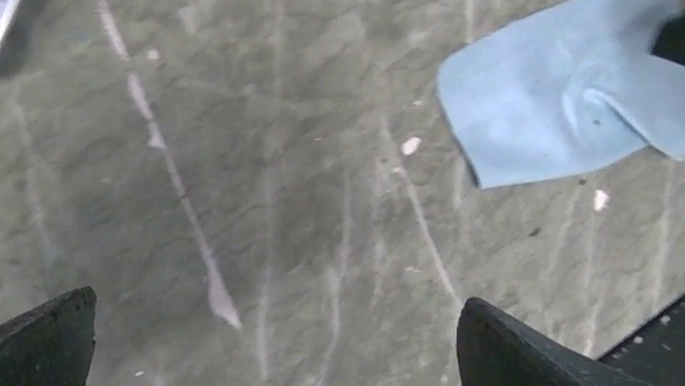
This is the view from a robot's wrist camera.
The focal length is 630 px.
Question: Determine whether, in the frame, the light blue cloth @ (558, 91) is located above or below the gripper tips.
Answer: Above.

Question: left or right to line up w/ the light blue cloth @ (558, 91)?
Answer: Right.

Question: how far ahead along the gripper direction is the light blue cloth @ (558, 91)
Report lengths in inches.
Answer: 4.9 inches.

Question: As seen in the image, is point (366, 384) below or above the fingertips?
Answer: Below.

